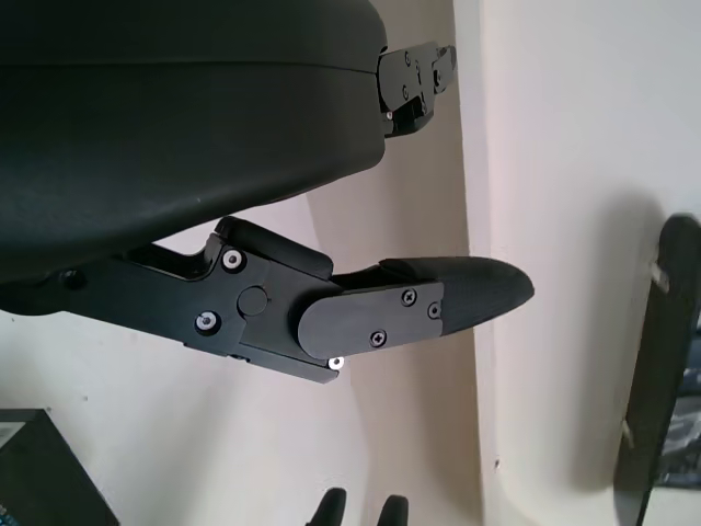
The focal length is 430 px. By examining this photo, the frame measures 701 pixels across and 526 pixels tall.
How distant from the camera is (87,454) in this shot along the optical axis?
0.270 m
